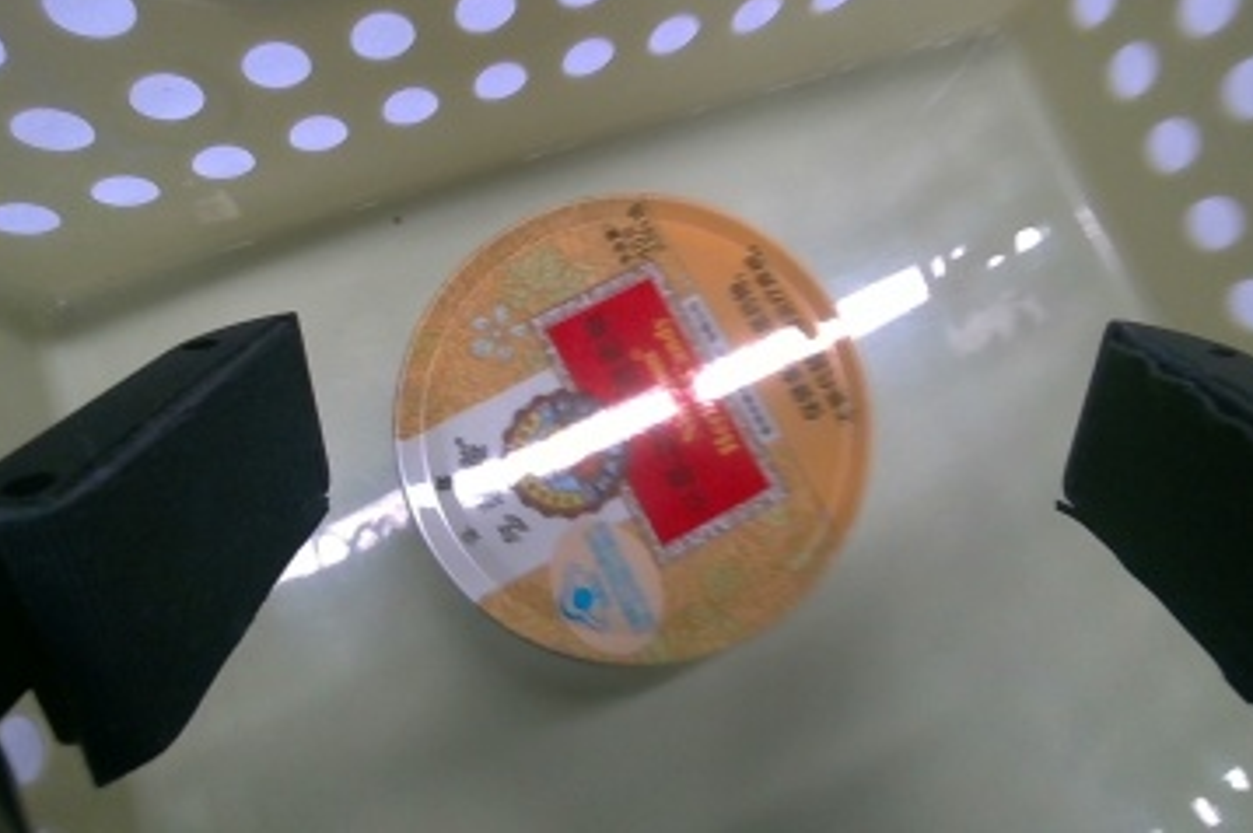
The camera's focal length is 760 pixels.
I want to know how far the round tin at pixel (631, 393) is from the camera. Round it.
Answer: approximately 11 cm
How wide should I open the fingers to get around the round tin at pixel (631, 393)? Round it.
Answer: approximately 7 cm
